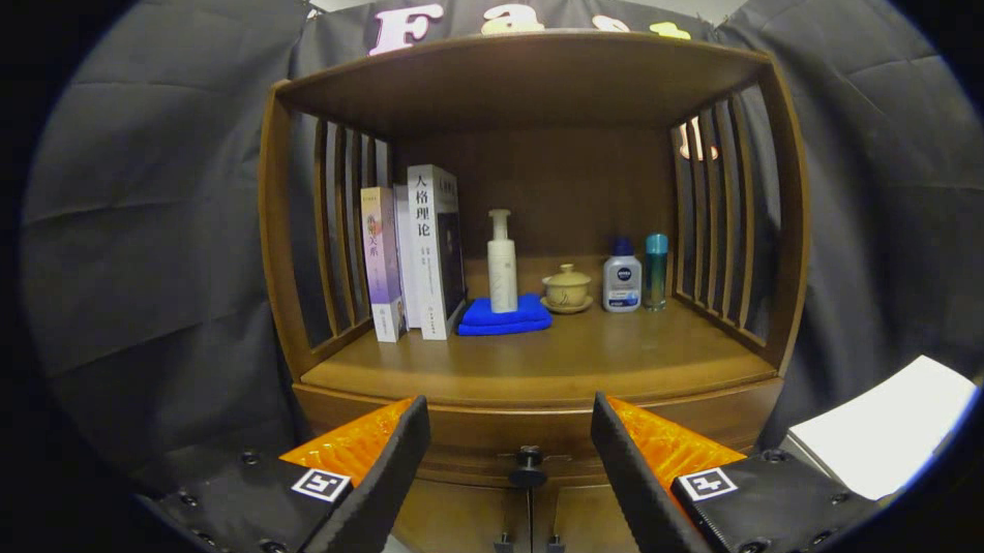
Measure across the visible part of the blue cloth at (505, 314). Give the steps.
Actual span ≈ 12.7 cm
Opposite edges: (461, 319), (547, 310)
Span in pixels = √((547 − 461)² + (319 − 310)²) = 86 px
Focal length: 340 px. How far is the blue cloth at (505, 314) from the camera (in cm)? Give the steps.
Depth = focal length × actual span ÷ span in pixels = 340 × 12.7 ÷ 86 = 50.2 cm
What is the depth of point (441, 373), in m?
0.36
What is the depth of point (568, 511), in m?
0.27
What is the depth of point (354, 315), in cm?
46.1
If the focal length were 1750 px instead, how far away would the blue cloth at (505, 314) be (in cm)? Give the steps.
Depth = focal length × actual span ÷ span in pixels = 1750 × 12.7 ÷ 86 = 258.4 cm
